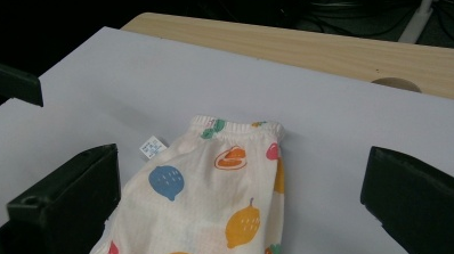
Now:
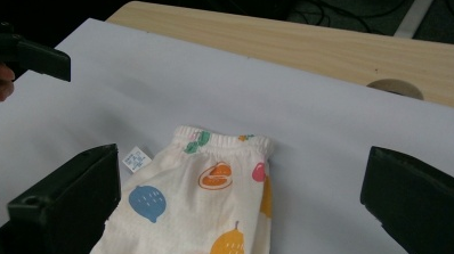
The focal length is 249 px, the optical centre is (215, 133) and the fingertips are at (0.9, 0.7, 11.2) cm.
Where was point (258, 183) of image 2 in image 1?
[271, 162]
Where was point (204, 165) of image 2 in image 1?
[220, 149]
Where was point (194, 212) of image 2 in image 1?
[211, 190]
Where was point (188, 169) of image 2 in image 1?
[205, 151]
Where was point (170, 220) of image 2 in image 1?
[187, 198]
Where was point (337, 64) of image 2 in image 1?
[340, 65]
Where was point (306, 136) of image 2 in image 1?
[314, 124]
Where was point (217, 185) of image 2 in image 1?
[232, 165]
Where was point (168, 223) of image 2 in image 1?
[185, 201]
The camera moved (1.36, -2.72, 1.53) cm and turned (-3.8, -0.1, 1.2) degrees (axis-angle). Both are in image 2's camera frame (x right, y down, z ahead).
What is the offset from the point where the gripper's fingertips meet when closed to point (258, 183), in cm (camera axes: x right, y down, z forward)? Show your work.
Match in image 1: (271, 162)
Lens distortion: small
Without the rotation = (271, 162) rotated by (3.8, 0.1, -1.2) degrees = (272, 144)
Disparity in y = 144 − 183 = -39 px
Pixels from centre = 144 − 133 = 11 px
Depth = (focal length × move down − pixels from centre × move ahead) ÷ disparity = (249 × (-2.72) − 11 × 1.53) ÷ (-39) = (-677.28 − 16.83) ÷ (-39) = -694.11 ÷ (-39) = 17.8 cm
Right of the camera = (x − centre x) × depth ÷ focal length = (258 − 215) × 17.8 ÷ 249 = 3.1 cm
Down from the camera = (y − centre y) × depth ÷ focal length = (183 − 133) × 17.8 ÷ 249 = 3.6 cm
Offset = (right, down, depth) − fingertips = (3.1, 3.6, 17.8) − (0.9, 0.7, 11.2) = (2.2, 2.9, 6.6) cm
Is that point where the fingertips would close? no
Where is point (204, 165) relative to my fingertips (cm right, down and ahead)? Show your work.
Match in image 1: (220, 149)
Lens distortion: small
Without the rotation = (220, 149) rotated by (3.8, 0.1, -1.2) degrees = (221, 132)
Disparity in y = 132 − 165 = -33 px
Pixels from centre = 132 − 133 = -1 px
Depth = (focal length × move down − pixels from centre × move ahead) ÷ disparity = (249 × (-2.72) − (-1) × 1.53) ÷ (-33) = (-677.28 − (-1.53)) ÷ (-33) = -675.75 ÷ (-33) = 20.5 cm
Right of the camera = (x − centre x) × depth ÷ focal length = (204 − 215) × 20.5 ÷ 249 = -0.9 cm
Down from the camera = (y − centre y) × depth ÷ focal length = (165 − 133) × 20.5 ÷ 249 = 2.6 cm
Offset = (right, down, depth) − fingertips = (-0.9, 2.6, 20.5) − (0.9, 0.7, 11.2) = (-1.8, 1.9, 9.3) cm
Is that point where the fingertips would close? no
